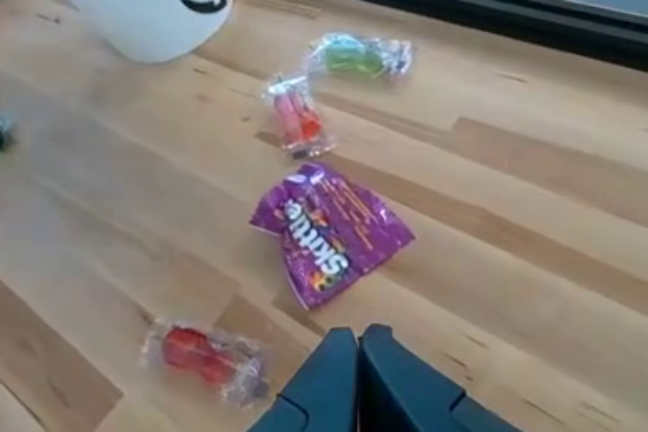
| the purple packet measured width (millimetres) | 64 |
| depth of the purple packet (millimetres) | 309 |
